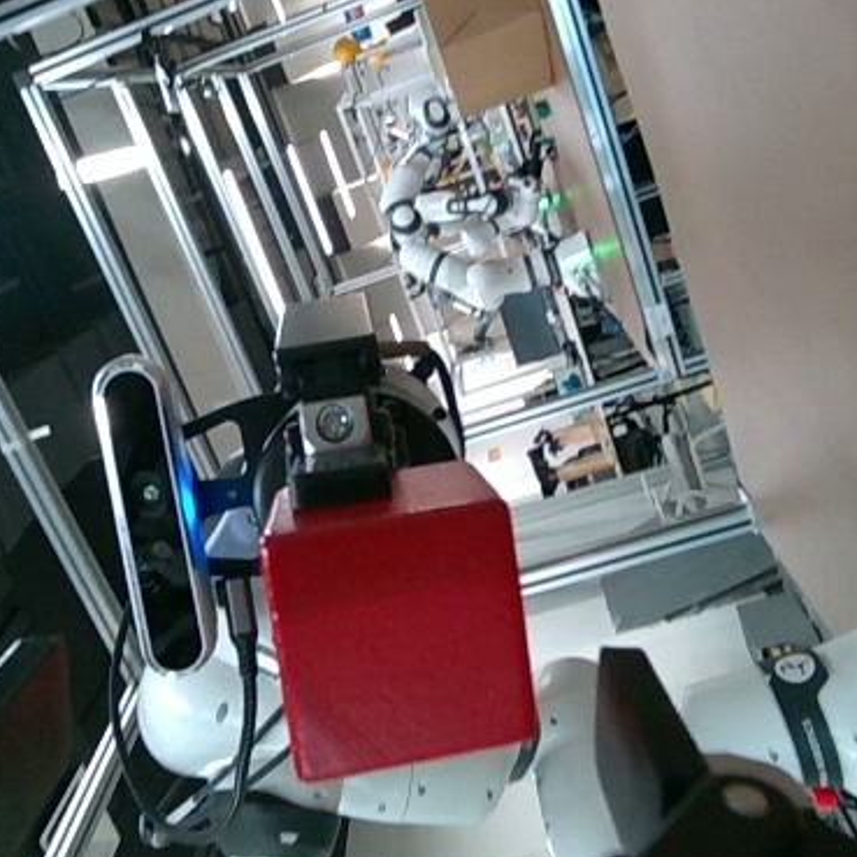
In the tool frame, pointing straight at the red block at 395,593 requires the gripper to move down.
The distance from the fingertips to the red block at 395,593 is 11.1 centimetres.
